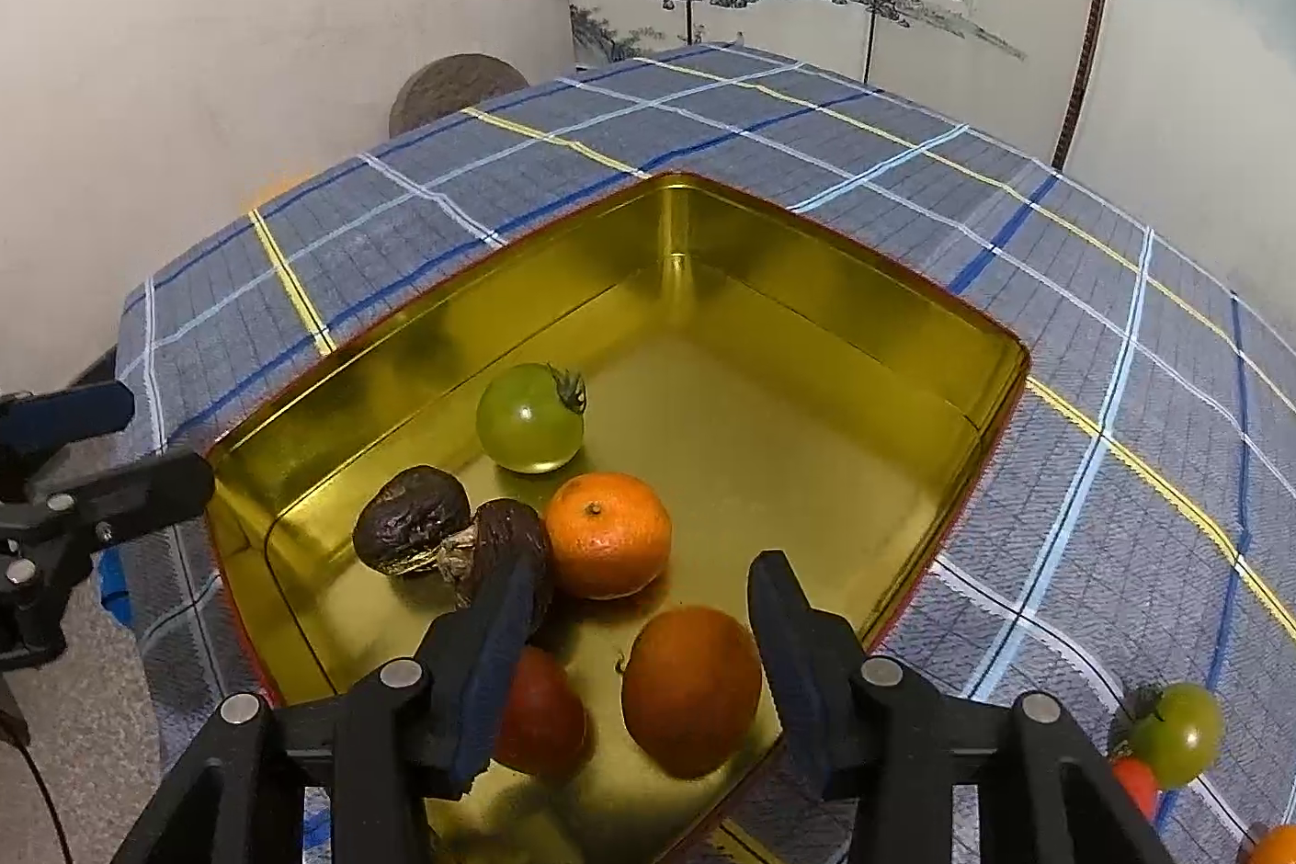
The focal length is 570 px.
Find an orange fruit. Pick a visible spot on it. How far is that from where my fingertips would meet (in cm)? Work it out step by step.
Where the fingertips would meet: at (642, 575), depth ≈ 12.9 cm
Orange fruit: at (608, 527), depth ≈ 15.0 cm
Ahead = object depth − fingertip depth = 15.0 − 12.9 = 2.1 cm
Right of the fingertips ≈ -0.9 cm
Down from the fingertips ≈ -0.8 cm
Straight-line distance = √(ahead² + right² + down²) = √(2.1² + (-0.9)² + (-0.8)²) = 2.4 cm
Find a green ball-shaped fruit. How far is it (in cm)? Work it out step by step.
Pixel: (531, 406)
Edge pixels: (527, 473), (533, 363)
Size in the image = √((533 − 527)² + (473 − 363)²) = 110 px
True size ≈ 3.6 cm
Depth = focal length × true size ÷ size in the image = 570 × 3.6 ÷ 110 = 18.7 cm
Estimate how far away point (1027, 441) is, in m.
0.19
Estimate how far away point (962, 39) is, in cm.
65.4
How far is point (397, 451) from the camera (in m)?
0.20
